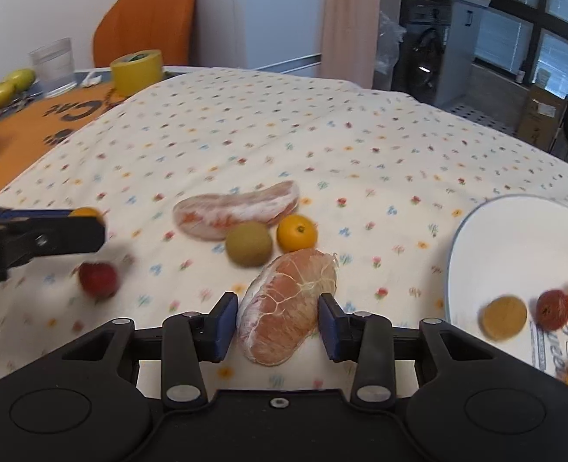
the plate at x=518, y=240 z distance from camera = 17.8 centimeters
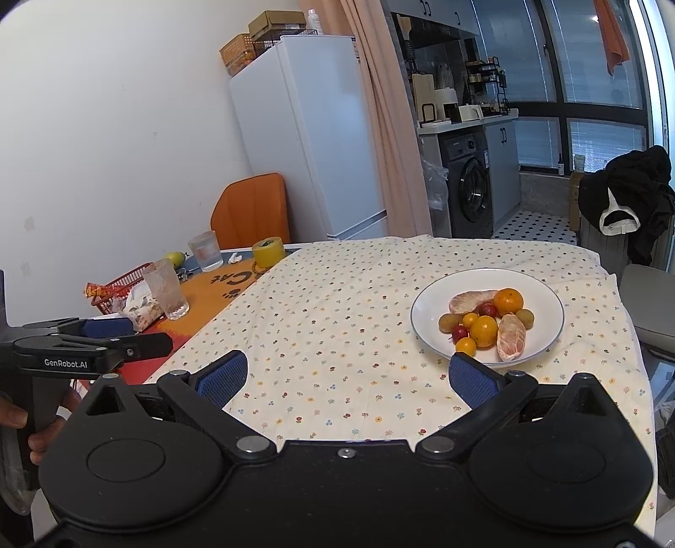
pixel x=359, y=81 z distance from camera = 117.2 centimeters
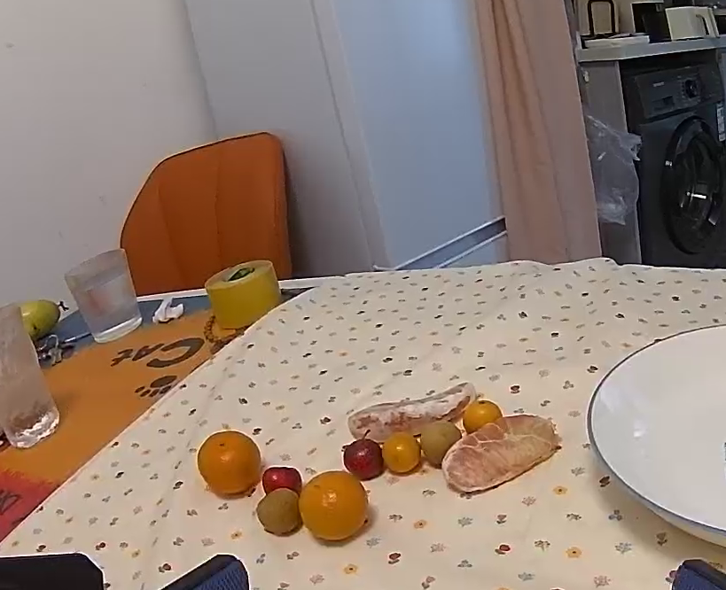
pixel x=129, y=407 z distance from camera = 59.9 centimeters
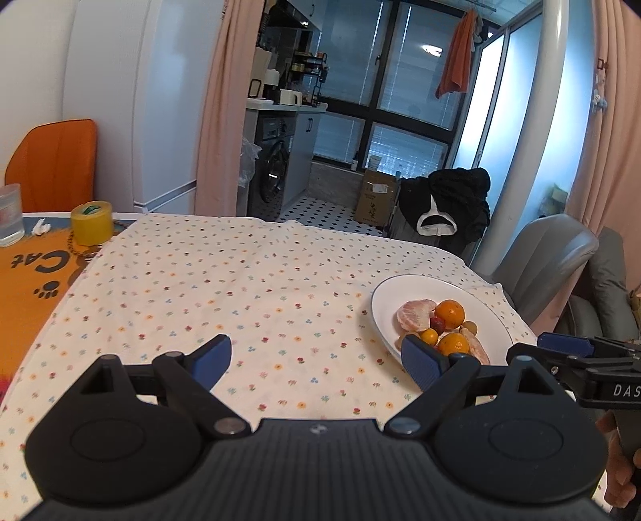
pixel x=509, y=300 z distance from camera = 107.2 centimeters
